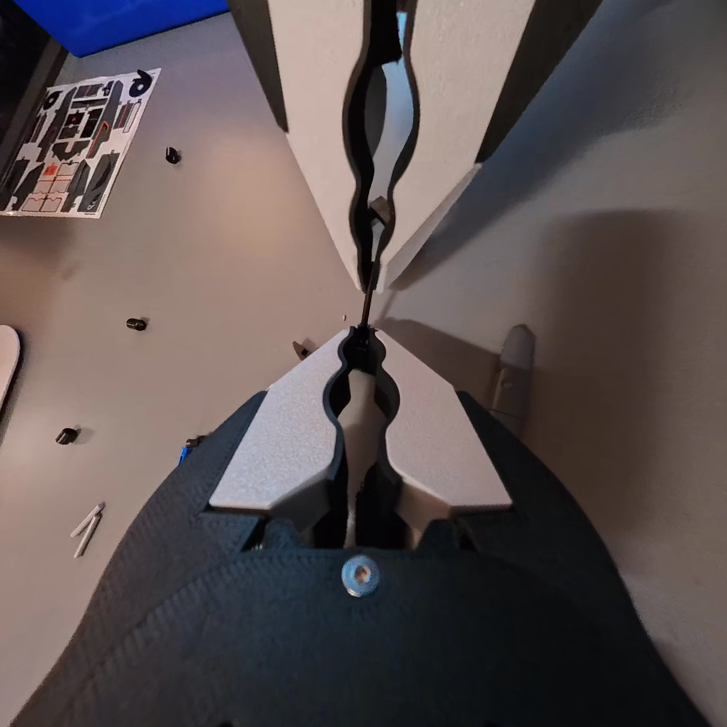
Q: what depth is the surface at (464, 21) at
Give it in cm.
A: 6.8cm
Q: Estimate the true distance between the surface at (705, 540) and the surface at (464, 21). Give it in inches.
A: 6.8in
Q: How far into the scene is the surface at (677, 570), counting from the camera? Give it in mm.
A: 107mm
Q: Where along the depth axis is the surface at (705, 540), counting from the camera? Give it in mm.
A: 107mm
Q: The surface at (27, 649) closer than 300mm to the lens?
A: yep
